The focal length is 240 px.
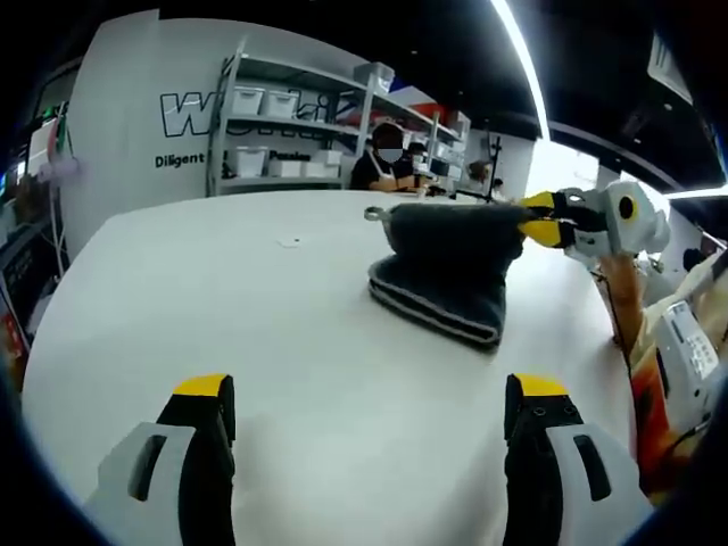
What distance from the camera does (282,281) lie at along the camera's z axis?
11.33 inches

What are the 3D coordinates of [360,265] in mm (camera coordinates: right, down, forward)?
(-13, -11, 365)

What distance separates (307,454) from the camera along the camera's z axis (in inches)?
4.36

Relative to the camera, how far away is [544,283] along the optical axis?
43.4 cm

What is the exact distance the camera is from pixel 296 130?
2383 mm

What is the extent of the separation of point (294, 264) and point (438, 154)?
13.279 ft

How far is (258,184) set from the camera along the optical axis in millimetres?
2314

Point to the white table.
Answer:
(228,296)

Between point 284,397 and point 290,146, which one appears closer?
point 284,397

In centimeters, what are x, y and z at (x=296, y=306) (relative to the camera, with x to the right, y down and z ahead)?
(-7.7, 3.5, 24.7)

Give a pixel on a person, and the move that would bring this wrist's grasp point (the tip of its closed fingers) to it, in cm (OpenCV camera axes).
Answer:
[386, 162], offset (12.3, -82.4, 143.1)

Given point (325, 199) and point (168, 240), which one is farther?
point (325, 199)

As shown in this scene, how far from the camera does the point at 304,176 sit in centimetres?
213.3

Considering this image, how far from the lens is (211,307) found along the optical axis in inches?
8.39

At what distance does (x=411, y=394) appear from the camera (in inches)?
6.57

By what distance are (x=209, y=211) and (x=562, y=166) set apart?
6567mm

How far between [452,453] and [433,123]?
13.287ft

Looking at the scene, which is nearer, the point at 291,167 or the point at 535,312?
the point at 535,312

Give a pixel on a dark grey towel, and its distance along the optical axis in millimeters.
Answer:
(440, 286), 269 millimeters

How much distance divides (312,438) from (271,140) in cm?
285.7
